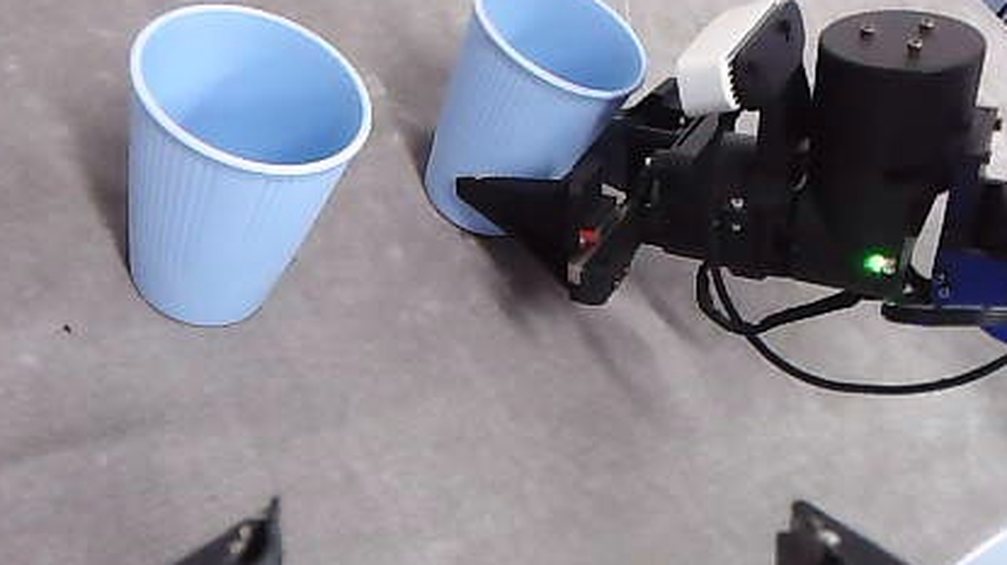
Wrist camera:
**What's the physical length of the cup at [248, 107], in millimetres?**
I'd say 118 mm.

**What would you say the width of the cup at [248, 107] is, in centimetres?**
That'd be about 7.9 cm.

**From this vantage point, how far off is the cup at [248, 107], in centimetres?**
About 43.8 cm from the camera.

